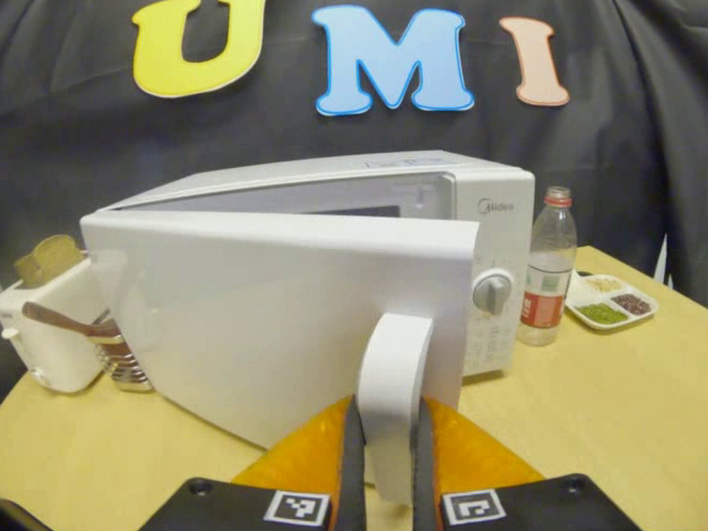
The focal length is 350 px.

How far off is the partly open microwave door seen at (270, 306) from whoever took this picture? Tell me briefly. Roughly 17.3 cm from the viewpoint.
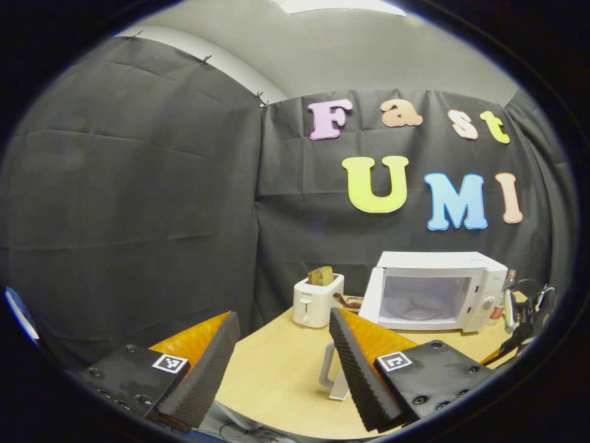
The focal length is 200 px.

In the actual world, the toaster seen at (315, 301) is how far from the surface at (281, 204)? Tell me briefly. The distance is about 64.7 cm.
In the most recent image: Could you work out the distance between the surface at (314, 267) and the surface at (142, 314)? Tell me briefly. Roughly 83.9 cm.
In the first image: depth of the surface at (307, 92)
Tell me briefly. Roughly 67.0 cm from the viewpoint.
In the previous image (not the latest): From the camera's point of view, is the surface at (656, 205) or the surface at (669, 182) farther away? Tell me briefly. My answer is the surface at (656, 205).
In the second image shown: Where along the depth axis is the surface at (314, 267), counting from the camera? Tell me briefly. It's 99.3 cm away.
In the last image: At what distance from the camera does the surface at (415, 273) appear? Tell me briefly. About 47.2 cm from the camera.
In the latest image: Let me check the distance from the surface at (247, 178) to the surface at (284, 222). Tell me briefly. Estimated: 34.2 cm.
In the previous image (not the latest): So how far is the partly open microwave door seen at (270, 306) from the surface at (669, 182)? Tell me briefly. I get 104.6 cm.
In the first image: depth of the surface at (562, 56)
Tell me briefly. It's about 65.9 cm away.
